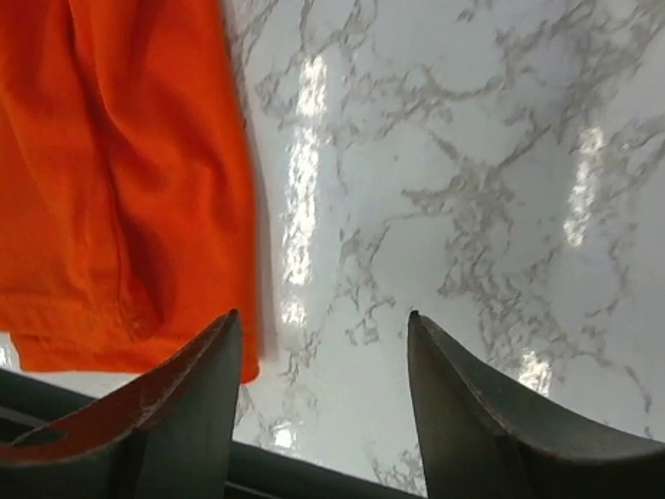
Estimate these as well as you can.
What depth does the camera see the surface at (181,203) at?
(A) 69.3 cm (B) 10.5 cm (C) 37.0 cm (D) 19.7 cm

(D)

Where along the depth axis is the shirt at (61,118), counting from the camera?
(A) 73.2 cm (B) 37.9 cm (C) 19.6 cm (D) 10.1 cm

(C)

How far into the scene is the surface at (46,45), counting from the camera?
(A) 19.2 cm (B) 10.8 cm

(A)

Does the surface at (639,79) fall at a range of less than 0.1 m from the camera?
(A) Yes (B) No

(B)

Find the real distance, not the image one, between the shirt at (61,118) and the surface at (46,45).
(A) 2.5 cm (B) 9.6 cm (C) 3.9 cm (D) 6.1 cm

(A)

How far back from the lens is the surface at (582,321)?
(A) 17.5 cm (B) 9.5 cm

(A)

